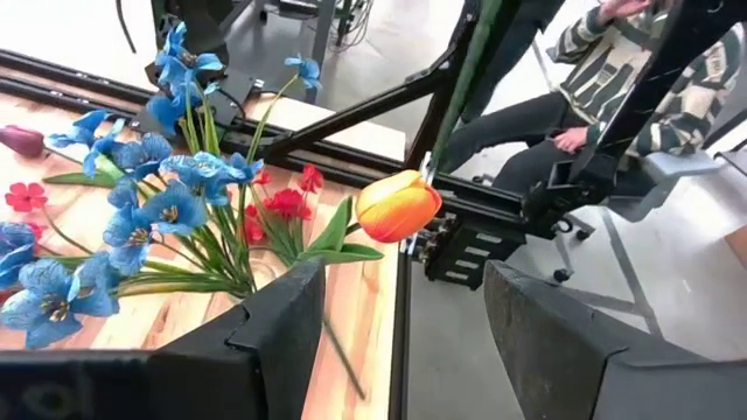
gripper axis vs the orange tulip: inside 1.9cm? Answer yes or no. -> yes
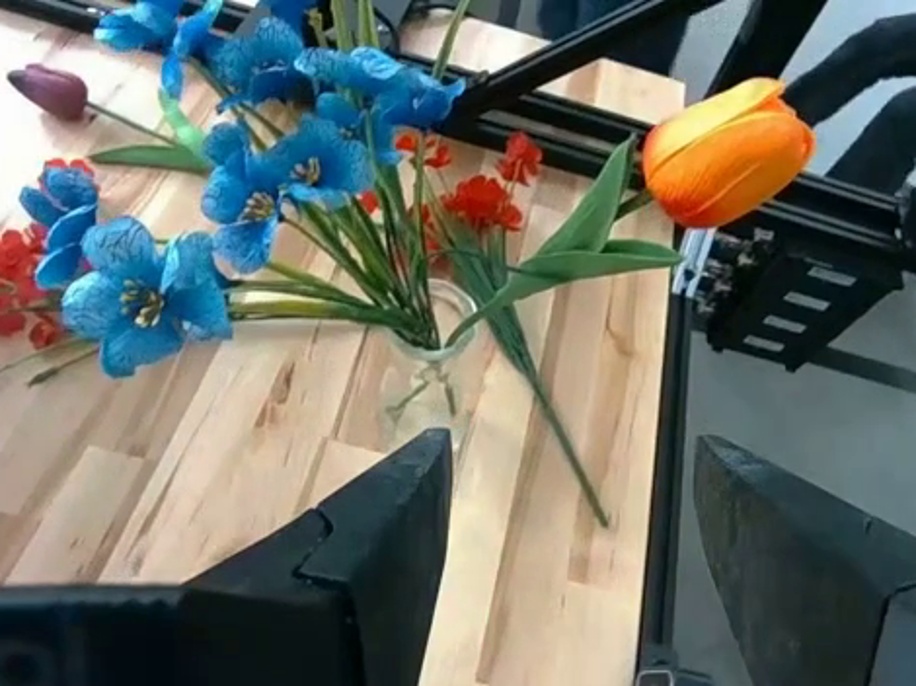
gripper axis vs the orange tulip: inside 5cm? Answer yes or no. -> no
